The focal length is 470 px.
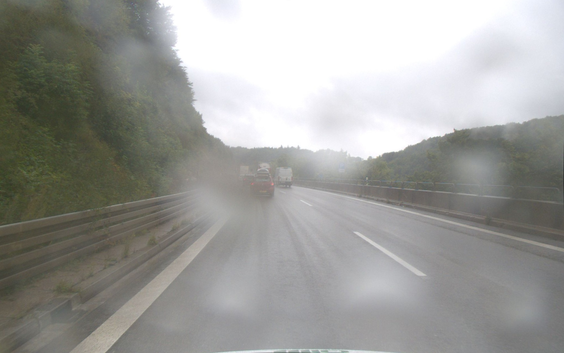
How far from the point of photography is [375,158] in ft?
220

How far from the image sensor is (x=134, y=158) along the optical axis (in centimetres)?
1850

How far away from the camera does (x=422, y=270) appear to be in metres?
7.87

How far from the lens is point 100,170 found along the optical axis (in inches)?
532

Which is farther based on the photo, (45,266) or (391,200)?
(391,200)

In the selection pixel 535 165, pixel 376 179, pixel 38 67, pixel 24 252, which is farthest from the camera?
pixel 376 179

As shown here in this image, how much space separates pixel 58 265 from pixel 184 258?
267cm

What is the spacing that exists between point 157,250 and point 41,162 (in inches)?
127

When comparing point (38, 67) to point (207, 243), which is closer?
point (207, 243)

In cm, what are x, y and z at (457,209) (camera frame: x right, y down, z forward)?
(726, 145, 2012)

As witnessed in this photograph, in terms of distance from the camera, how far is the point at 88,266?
7085mm

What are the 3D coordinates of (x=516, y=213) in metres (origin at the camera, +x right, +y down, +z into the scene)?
(7.47, 1.23, 15.38)

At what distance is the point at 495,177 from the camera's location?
33.2 m

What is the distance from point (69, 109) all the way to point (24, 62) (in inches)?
81.6

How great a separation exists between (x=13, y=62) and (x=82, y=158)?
4.37 m

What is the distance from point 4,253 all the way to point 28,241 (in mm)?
560

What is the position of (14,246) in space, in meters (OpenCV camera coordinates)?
(-3.08, 0.78, 5.37)

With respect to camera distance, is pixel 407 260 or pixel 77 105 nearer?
pixel 407 260

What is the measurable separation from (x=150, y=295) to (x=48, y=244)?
2.01 metres

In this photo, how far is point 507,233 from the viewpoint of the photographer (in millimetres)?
13527

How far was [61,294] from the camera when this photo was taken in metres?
5.55

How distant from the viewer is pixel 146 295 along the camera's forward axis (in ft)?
20.0

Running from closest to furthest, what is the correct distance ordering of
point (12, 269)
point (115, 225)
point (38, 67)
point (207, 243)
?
point (12, 269) < point (115, 225) < point (207, 243) < point (38, 67)
